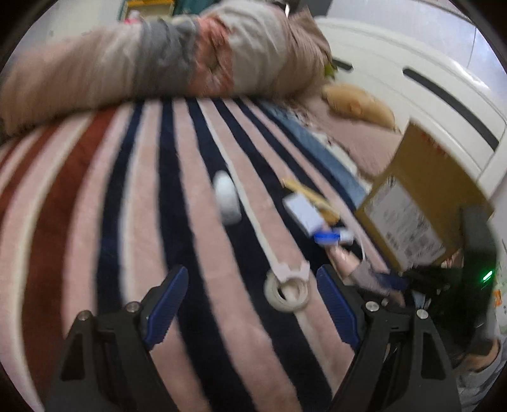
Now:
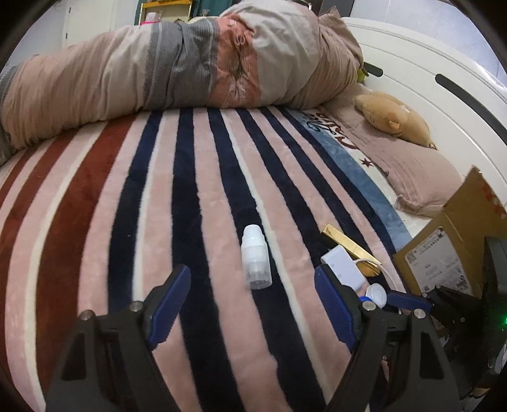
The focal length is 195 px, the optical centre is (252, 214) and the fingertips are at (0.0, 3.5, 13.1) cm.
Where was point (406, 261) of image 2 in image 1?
[366, 213]
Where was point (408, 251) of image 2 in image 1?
[366, 203]
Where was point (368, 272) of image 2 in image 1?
[328, 218]
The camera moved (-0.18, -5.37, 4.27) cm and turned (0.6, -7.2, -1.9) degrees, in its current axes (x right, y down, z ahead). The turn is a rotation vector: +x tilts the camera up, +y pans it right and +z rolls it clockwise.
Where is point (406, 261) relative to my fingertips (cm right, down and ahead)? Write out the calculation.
Same point in image 1: (366, 213)
Lens distortion: too large to triangulate
Estimated depth ~ 19.7 cm
Right of the camera ~ 20.9 cm
Down from the camera ~ 6.4 cm
From the fingertips = (right, down, depth) - fingertips = (20.9, 6.4, 19.7) - (0.0, 3.5, 13.1) = (20.9, 2.9, 6.6) cm
Between the fingers? no
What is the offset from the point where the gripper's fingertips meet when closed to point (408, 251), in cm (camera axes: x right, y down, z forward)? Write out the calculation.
Same point in image 1: (366, 203)
Lens distortion: too large to triangulate
Estimated depth ~ 19.3 cm
Right of the camera ~ 20.7 cm
Down from the camera ~ 4.9 cm
From the fingertips = (right, down, depth) - fingertips = (20.7, 4.9, 19.3) - (0.0, 3.5, 13.1) = (20.7, 1.4, 6.2) cm
Between the fingers? no
